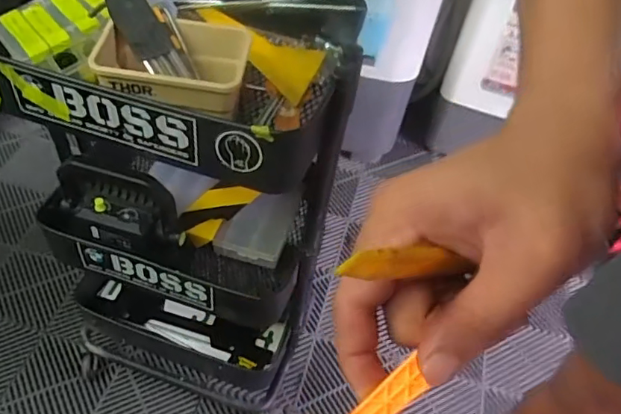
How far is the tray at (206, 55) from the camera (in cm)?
61.6
